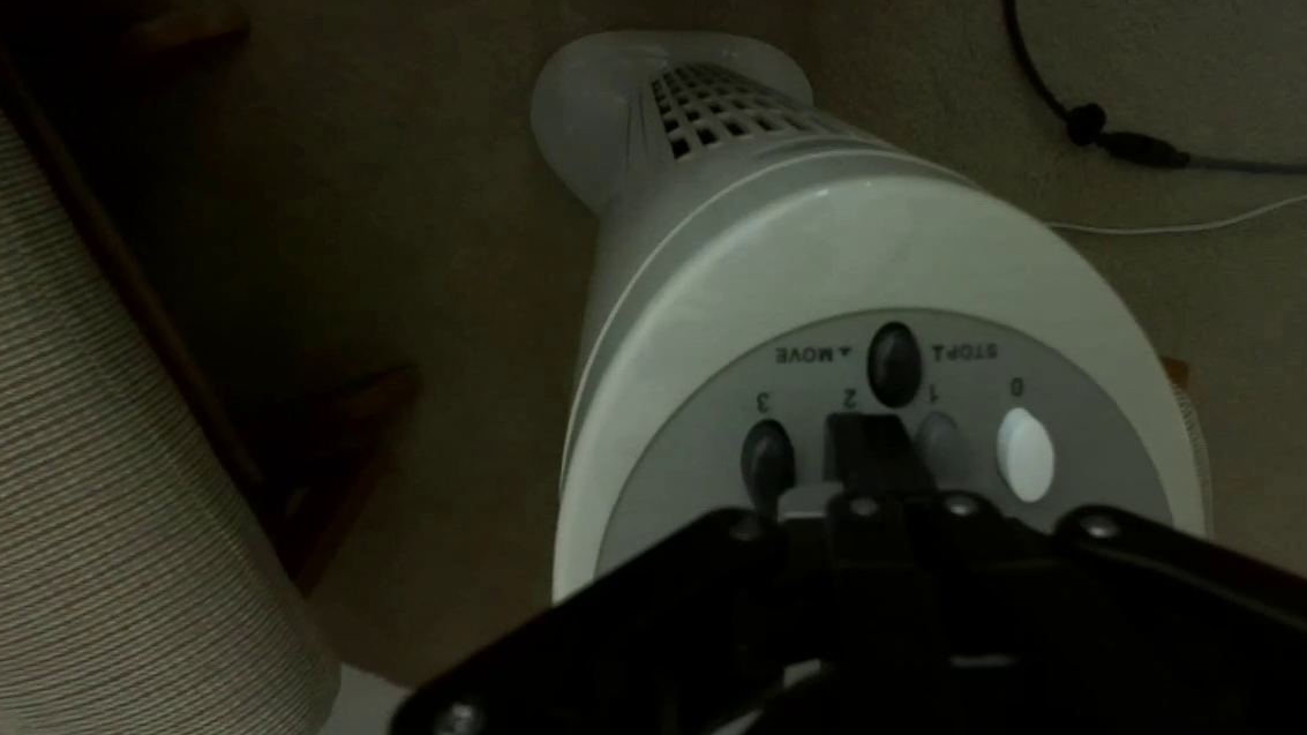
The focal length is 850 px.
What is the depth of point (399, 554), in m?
1.037
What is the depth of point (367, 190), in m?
0.860
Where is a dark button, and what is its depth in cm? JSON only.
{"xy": [768, 462], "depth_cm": 16.6}
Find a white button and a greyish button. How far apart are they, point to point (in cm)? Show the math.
White button: at (1026, 455), depth ≈ 17.2 cm
Greyish button: at (940, 444), depth ≈ 16.9 cm
Difference across the image ≈ 1.9 cm
Depth difference = 17.2 - 16.9 = 0.3 cm
Total distance = √(difference across the image² + depth difference²) = √(1.9² + 0.3²) = 1.9 cm
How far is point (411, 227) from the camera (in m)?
0.877
